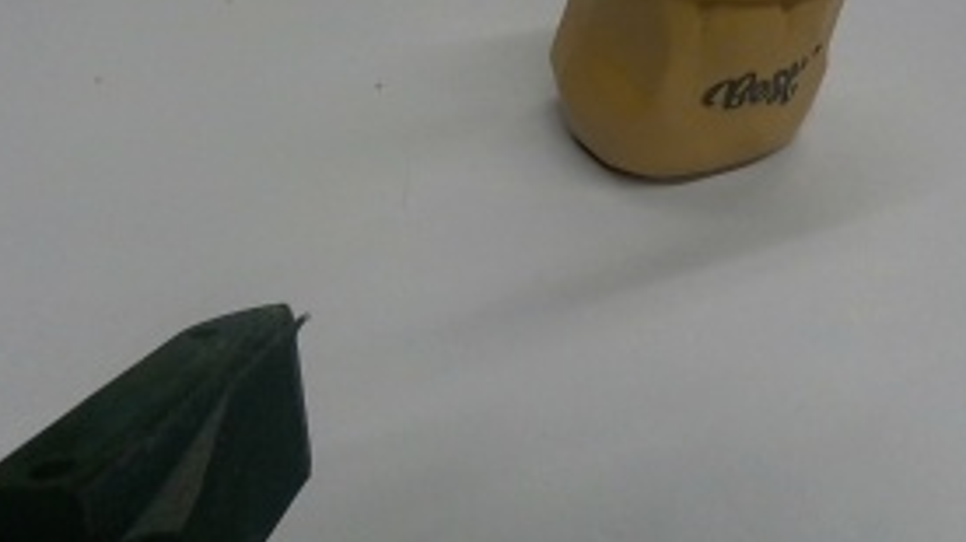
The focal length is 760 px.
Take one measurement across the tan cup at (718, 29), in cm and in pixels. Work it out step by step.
Actual span ≈ 8.0 cm
Opposite edges: (558, 29), (834, 29)
Span in the image = 834 − 558 = 276 px
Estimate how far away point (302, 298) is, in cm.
19.2
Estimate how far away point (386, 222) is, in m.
0.213
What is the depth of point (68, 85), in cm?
24.3
